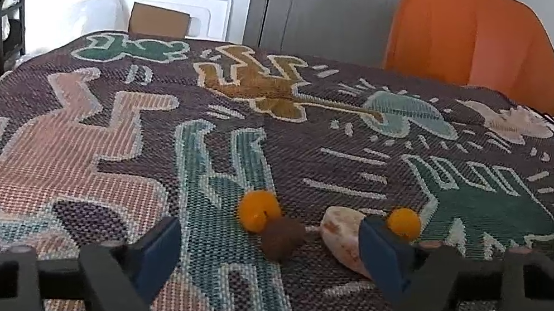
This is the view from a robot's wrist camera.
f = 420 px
Q1. Would the small orange fruit near (256, 207) go between two walls 1.3 centimetres apart? Write 1 for yes and 0 for no.
A1. 0

Q2. closer one? the patterned woven cloth / the small orange fruit near (256, 207)
Use a full sentence.
A2. Out of the patterned woven cloth and the small orange fruit near (256, 207), closest to the camera is the small orange fruit.

Q3. Distance, the small orange fruit near (256, 207) to the patterned woven cloth near (114, 132)? Use a full sentence.
A3. distance from the small orange fruit near (256, 207) to the patterned woven cloth near (114, 132) is roughly 13.7 centimetres

